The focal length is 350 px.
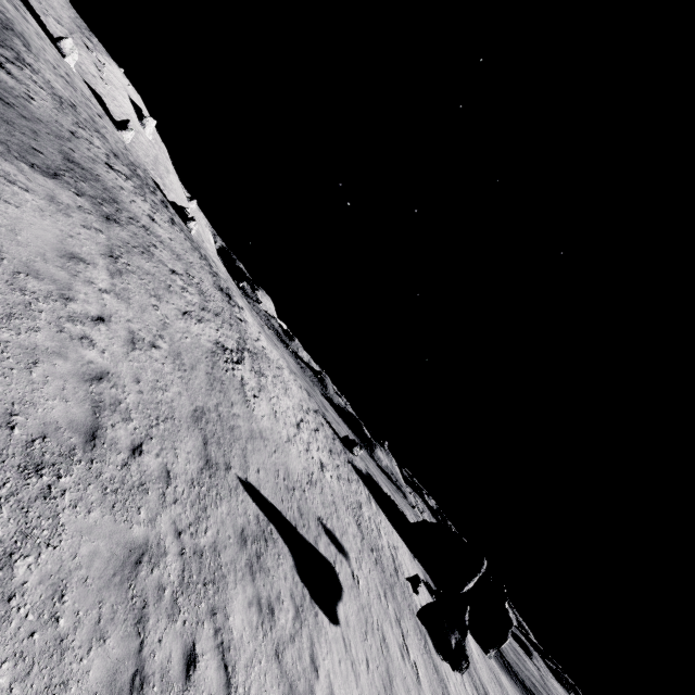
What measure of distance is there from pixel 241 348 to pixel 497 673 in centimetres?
5650

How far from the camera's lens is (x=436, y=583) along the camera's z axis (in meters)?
40.9

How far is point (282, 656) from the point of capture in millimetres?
8461

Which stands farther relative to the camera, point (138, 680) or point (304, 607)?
point (304, 607)

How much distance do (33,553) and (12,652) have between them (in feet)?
3.70

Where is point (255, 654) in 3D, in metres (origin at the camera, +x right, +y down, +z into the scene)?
(-2.01, 6.73, 7.62)

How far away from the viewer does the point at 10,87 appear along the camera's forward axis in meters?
13.0

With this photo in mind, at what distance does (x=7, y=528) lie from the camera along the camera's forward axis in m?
4.65

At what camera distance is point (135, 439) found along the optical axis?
8.03m

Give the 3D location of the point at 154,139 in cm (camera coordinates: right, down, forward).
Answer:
(-4004, -4320, 7219)

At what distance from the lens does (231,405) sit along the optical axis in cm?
1470

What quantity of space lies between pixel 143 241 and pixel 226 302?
9.73 metres

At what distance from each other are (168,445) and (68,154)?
13.2m

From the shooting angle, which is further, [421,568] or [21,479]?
[421,568]

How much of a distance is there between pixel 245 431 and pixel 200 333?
5051mm

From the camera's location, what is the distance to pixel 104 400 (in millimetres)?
7809

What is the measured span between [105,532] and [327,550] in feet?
38.1

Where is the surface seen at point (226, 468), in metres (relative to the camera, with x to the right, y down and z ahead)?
(-3.97, 3.97, 11.38)

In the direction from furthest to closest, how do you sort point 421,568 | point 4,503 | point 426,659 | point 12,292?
point 421,568 → point 426,659 → point 12,292 → point 4,503

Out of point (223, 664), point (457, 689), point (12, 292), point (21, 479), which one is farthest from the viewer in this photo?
point (457, 689)

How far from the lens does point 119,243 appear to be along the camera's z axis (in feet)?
43.4

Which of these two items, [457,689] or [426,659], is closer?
[426,659]

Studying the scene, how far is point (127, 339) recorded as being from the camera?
33.3 feet
